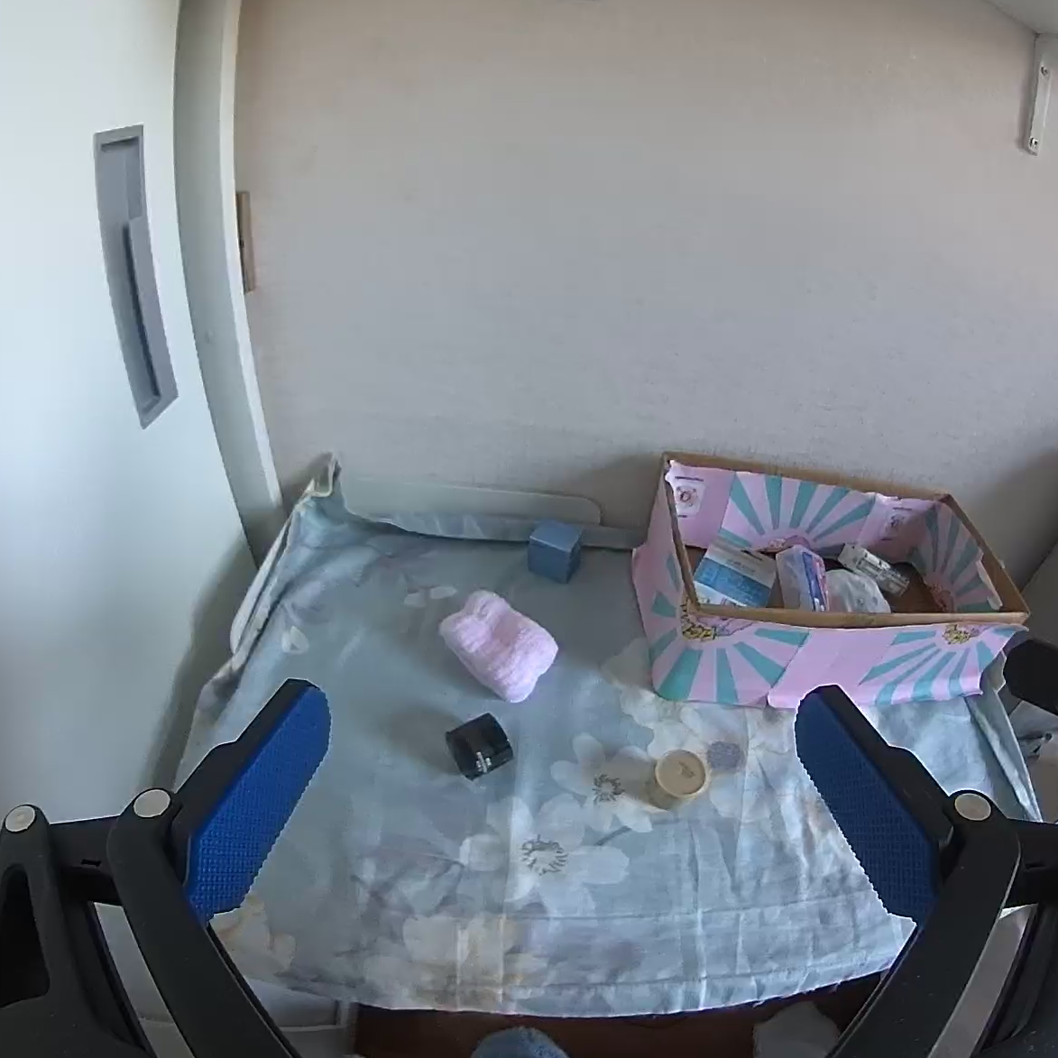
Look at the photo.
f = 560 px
**Question:** Give me the width of the folded pink cloth, please. Reply in plain English.
**Answer:** The true width of the folded pink cloth is 3.1 inches.

**Question:** Jaw opening for the blue cube? Reply in plain English.
**Answer:** A gripper closing on the blue cube needs an opening of about 1.9 inches.

**Question:** Compare the depth of the pink-and-teal cardboard box at (x=826, y=659) and the table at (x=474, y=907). Which is farther? Reply in plain English.
**Answer:** Of the pink-and-teal cardboard box at (x=826, y=659) and the table, the one farther from the camera is the pink-and-teal cardboard box.

**Question:** The folded pink cloth — depth? Reply in plain English.
**Answer:** The distance between the lens and the folded pink cloth is 15.2 inches.

**Question:** Is the blue cube nearer the camera than the round beige tin, or is it the reverse? Reply in plain English.
**Answer:** When the blue cube and the round beige tin are compared by distance to the camera, the closer is the round beige tin.

